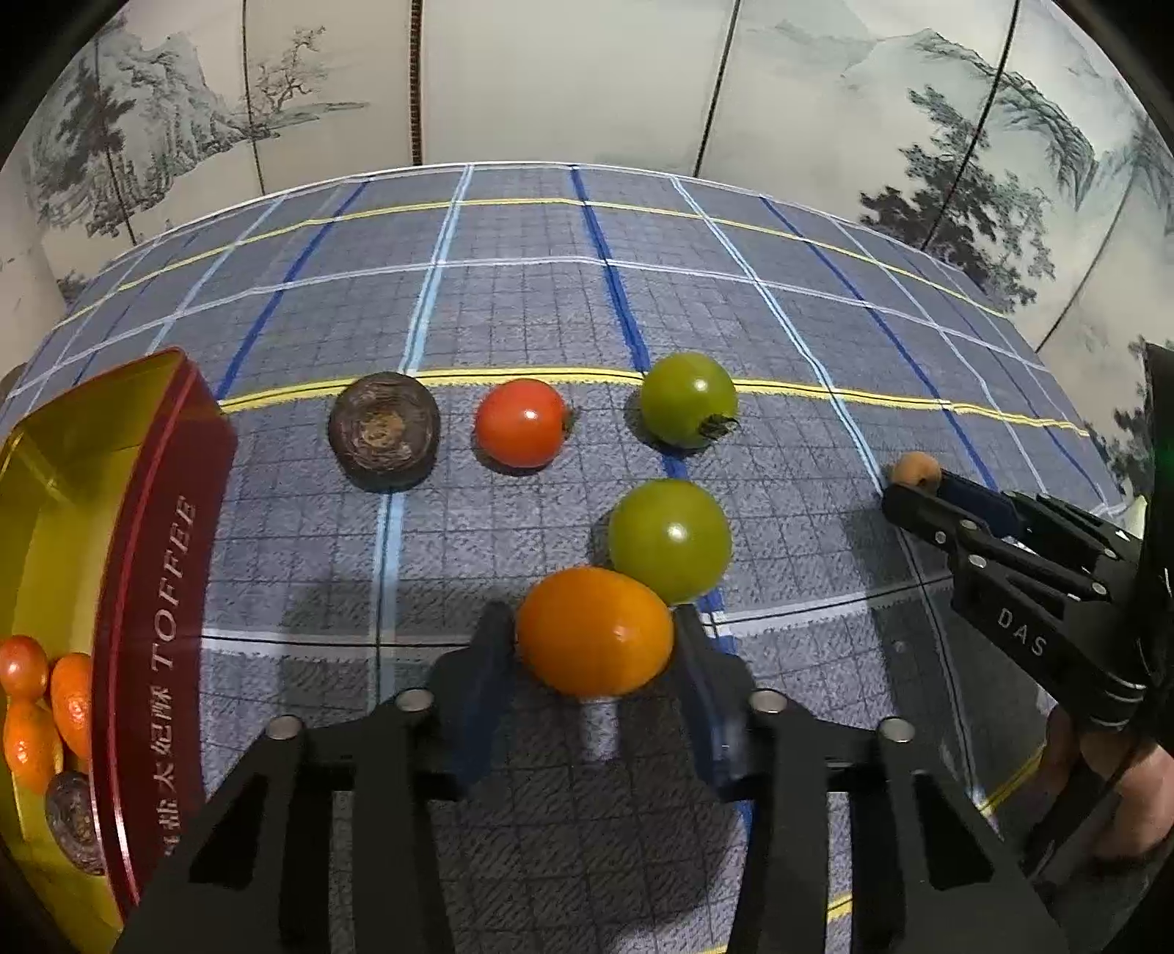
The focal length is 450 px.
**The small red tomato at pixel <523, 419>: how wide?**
3.1 centimetres

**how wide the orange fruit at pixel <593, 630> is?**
3.7 centimetres

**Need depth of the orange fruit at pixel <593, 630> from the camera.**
9.7 centimetres

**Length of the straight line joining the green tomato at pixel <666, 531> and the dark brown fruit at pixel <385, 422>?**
9.5 centimetres

